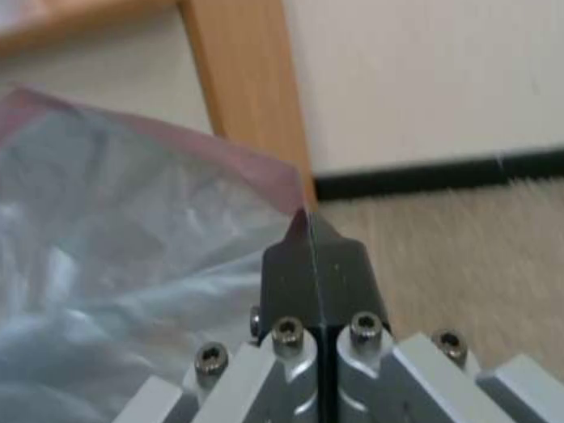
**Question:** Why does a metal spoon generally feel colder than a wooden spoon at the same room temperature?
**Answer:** Metal conducts heat away from the hand more quickly than wood does.

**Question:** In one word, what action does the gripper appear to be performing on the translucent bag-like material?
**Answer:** Grasping

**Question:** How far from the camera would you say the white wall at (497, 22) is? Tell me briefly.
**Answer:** Roughly 619mm from the viewpoint.

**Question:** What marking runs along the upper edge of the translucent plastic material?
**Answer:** A pinkish-red band

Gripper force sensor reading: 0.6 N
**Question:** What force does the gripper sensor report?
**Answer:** 0.6 N

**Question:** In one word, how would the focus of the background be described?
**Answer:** Blurry

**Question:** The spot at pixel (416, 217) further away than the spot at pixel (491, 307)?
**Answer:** yes

